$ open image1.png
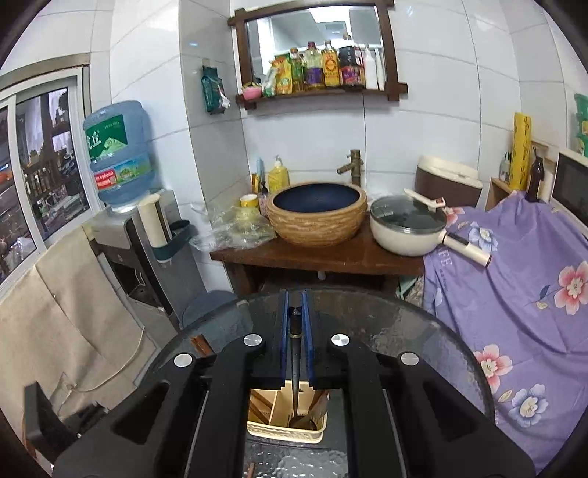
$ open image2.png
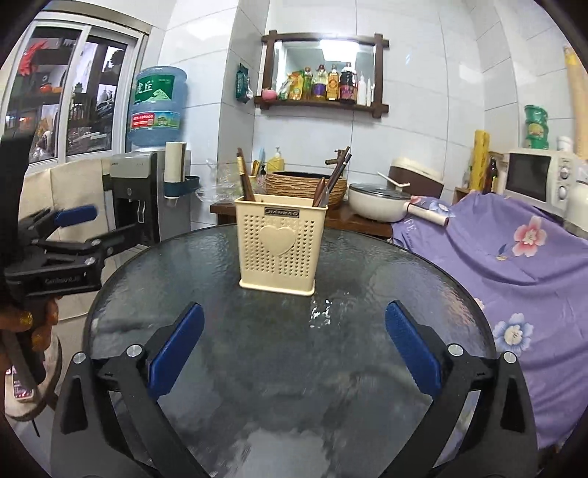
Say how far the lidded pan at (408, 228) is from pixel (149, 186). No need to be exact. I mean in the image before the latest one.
954 mm
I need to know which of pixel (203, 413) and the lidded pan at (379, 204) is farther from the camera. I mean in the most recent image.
The lidded pan at (379, 204)
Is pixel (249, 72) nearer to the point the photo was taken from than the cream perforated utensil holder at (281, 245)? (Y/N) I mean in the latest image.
N
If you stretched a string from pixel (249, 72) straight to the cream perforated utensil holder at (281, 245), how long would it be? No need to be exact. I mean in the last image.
1195 mm
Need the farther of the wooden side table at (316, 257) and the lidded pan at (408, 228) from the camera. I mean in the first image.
The wooden side table
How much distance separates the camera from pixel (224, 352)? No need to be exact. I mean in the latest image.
250 mm
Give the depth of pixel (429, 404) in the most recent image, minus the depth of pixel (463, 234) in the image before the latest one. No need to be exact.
-413 mm
